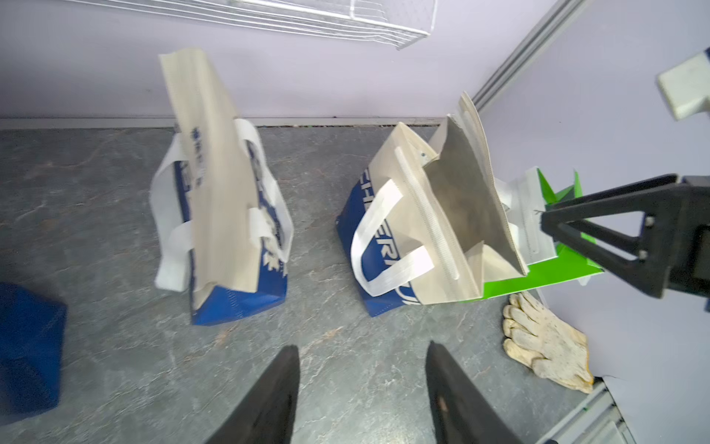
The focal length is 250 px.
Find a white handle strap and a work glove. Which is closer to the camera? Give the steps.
White handle strap: at (415, 264), depth ≈ 27.9 cm
Work glove: at (545, 344), depth ≈ 54.4 cm
Compare the depths: 27.9 < 54.4
Closer: white handle strap
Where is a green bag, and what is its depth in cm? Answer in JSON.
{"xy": [570, 265], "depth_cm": 30.1}
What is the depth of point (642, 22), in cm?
44.2
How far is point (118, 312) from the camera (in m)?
0.343
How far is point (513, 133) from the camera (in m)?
0.665
